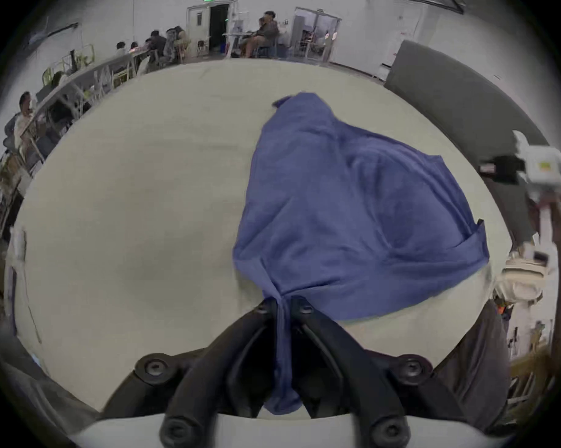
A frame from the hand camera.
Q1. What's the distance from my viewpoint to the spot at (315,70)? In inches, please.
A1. 28.2 in

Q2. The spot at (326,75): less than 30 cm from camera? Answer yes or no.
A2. No

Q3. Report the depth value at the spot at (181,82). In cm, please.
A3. 42.7 cm

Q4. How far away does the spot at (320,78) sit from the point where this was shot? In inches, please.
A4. 23.5 in

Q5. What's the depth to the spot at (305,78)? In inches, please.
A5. 21.7 in

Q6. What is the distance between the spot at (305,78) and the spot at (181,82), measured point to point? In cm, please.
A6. 49.0 cm

